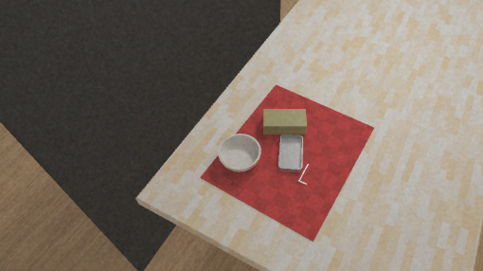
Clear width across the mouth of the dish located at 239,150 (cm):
7.7
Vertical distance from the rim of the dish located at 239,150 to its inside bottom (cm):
2.1
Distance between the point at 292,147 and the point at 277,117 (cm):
6.9
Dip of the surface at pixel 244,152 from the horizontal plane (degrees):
0
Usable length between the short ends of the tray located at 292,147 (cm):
7.8
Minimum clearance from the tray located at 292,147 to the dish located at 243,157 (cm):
3.8
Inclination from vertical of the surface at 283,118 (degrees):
90
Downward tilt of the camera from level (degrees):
54
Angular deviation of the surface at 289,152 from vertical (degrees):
90
